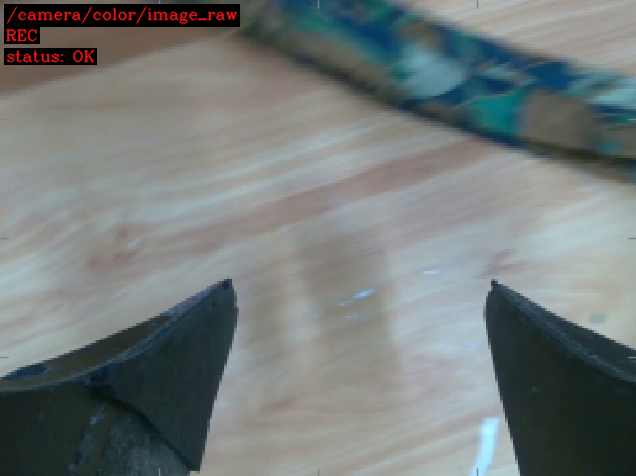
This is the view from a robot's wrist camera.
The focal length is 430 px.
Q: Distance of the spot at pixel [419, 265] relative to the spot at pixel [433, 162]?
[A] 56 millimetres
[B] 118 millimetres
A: [A] 56 millimetres
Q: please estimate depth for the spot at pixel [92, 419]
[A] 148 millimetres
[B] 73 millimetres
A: [B] 73 millimetres
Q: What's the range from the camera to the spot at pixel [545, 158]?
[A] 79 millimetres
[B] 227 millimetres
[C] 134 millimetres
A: [B] 227 millimetres
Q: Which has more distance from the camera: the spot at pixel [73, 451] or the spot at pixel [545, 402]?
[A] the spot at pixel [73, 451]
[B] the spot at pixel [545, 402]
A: [B] the spot at pixel [545, 402]
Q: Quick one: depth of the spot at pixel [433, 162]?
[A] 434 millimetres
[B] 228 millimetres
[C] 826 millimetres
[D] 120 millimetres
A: [B] 228 millimetres
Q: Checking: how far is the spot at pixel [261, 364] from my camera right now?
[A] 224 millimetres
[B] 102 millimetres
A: [A] 224 millimetres
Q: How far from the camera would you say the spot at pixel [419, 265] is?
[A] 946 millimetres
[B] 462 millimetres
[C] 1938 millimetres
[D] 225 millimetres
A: [D] 225 millimetres
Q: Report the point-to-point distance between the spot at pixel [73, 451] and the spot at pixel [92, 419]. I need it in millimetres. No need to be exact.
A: 5 millimetres.
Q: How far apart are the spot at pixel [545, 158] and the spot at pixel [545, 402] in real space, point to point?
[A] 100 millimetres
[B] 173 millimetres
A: [B] 173 millimetres
